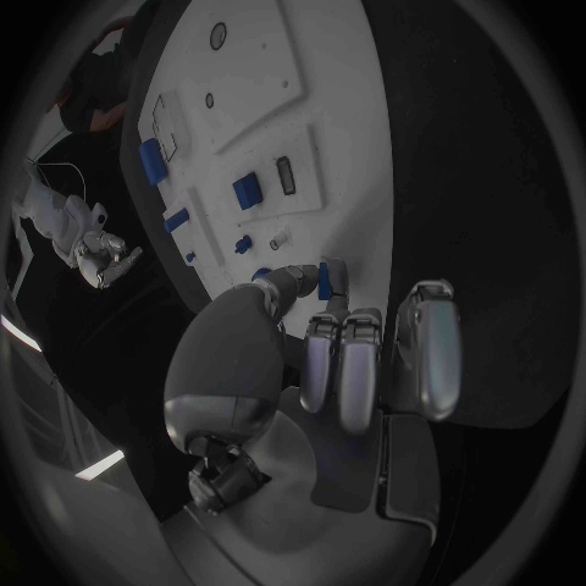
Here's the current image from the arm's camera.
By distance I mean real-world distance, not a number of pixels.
The estimated distance from the spot at (388,156) to the spot at (209,186) is 7.7 inches.
The spot at (280,161) is at a depth of 4.4 inches.
The front-to-back separation from the spot at (327,243) back to the spot at (250,244) is 2.1 inches.
Looking through the camera, the spot at (366,252) is about 5.0 inches away.
Checking the spot at (388,156) against the spot at (225,189), the farther from the camera turns out to be the spot at (225,189).
From the lens, the spot at (209,186) is about 6.9 inches away.
